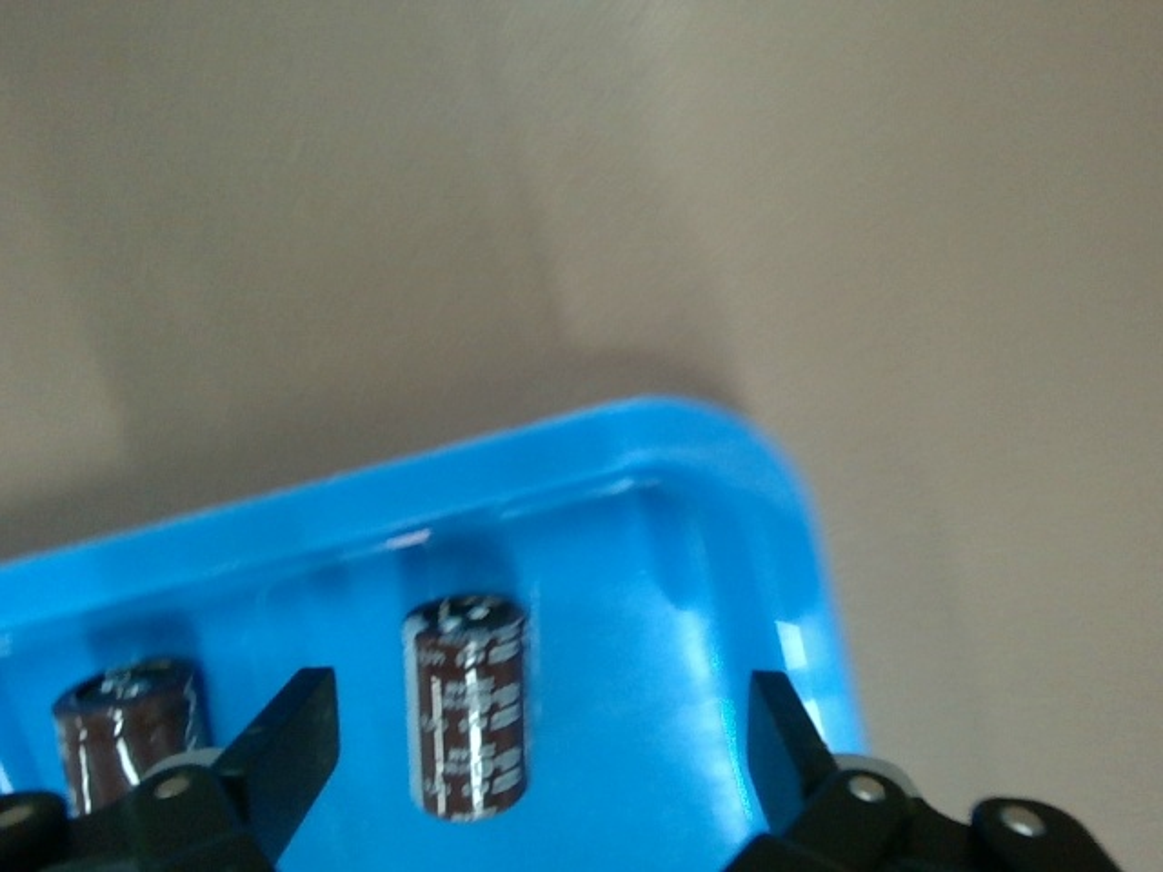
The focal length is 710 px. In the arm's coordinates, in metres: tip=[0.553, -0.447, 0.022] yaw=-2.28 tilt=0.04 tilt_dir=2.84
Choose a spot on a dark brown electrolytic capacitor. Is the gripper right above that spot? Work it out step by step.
Dark brown electrolytic capacitor: at (464, 707)
Spot straight below the gripper: (547, 666)
Offset right in the picture: about -0.017 m
Offset up in the picture: about 0.005 m (as if seen from straight overhead; perspective puts the point's pixel below the landing spot)
Picture right, in the arm's axes = (cos(yaw), sin(yaw)) = (cos(-2.28), sin(-2.28)) = (-0.651, -0.759)
Picture up, in the arm's axes = (-sin(yaw), cos(yaw)) = (0.759, -0.651)
Move = offset right * picture right + offset up * picture up = -0.017 * (-0.651, -0.759) + 0.005 * (0.759, -0.651) = (0.015, 0.010) m
New position = tip + move = (0.553, -0.447) + (0.015, 0.010) = (0.568, -0.437) m
Length of the move = sqrt(0.015^2 + 0.010^2) = 0.018 m
Lined up (within 0.02 m)? 0.018 < 0.02, so yes
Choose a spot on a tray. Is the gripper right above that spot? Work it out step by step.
Tray: at (602, 438)
Spot straight below the gripper: (547, 666)
Offset right in the picture: about 0.014 m
Offset up in the picture: about 0.065 m
Picture right, in the arm's axes = (cos(yaw), sin(yaw)) = (cos(-2.28), sin(-2.28)) = (-0.651, -0.759)
Picture up, in the arm's axes = (-sin(yaw), cos(yaw)) = (0.759, -0.651)
Move = offset right * picture right + offset up * picture up = 0.014 * (-0.651, -0.759) + 0.065 * (0.759, -0.651) = (0.040, -0.053) m
New position = tip + move = (0.553, -0.447) + (0.040, -0.053) = (0.593, -0.500) m
Length of the move = sqrt(0.040^2 + (-0.053)^2) = 0.066 m
Lined up (within 0.02 m)? 0.066 >= 0.02, so no
